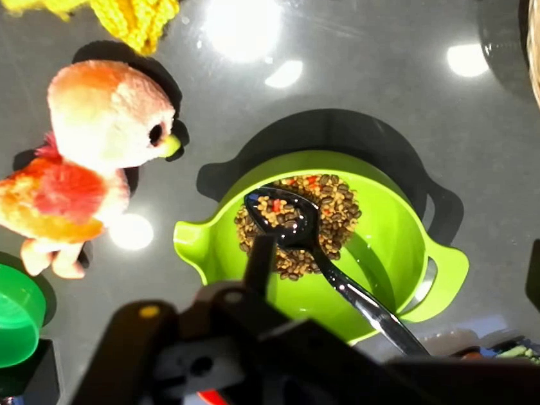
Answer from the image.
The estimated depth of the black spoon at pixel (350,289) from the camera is 40.3 cm.
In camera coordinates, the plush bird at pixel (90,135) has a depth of 35.6 cm.
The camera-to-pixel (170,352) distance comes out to 10.8 cm.
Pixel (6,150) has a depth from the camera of 44.4 cm.
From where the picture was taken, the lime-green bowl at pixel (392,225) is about 42.8 cm away.
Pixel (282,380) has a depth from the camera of 9.2 cm.
